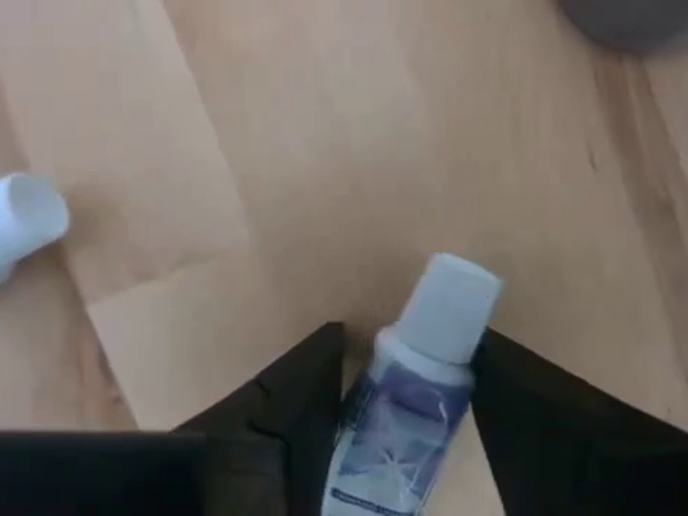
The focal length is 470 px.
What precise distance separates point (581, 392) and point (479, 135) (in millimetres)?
56

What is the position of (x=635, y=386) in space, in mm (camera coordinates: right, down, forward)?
(67, 29, 102)

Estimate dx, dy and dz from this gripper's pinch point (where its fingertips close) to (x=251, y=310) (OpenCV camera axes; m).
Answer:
(-0.038, -0.007, 0.001)

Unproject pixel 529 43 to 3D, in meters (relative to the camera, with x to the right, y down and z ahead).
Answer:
(0.039, -0.045, 0.095)

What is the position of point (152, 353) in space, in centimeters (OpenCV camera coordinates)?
(-4.5, 2.3, 11.3)

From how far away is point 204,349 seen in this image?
112mm

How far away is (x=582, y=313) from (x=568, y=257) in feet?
0.043

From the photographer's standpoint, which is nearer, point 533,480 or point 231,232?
point 533,480

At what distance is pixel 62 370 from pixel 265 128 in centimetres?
7.7

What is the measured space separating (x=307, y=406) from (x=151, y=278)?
2.35 inches

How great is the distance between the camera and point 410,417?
8.6 cm

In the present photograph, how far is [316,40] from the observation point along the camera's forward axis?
100 millimetres

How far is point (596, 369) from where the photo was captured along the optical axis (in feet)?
0.336

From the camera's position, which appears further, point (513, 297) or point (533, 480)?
point (513, 297)

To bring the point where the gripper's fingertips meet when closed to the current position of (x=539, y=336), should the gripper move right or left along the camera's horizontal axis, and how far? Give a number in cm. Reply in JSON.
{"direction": "right", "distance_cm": 2.8}

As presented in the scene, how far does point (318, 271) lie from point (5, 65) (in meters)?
0.084

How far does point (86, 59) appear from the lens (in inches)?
4.17

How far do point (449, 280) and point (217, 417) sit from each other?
0.047 meters

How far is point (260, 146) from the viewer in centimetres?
10.4

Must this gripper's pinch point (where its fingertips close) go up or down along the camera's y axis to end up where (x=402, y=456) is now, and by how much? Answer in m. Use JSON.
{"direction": "down", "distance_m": 0.018}

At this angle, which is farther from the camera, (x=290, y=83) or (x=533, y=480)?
(x=290, y=83)

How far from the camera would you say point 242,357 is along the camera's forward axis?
0.364 feet

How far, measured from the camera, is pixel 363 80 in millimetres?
100

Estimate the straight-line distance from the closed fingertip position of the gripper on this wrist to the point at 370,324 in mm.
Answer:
11

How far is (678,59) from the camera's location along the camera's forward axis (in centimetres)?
9.2
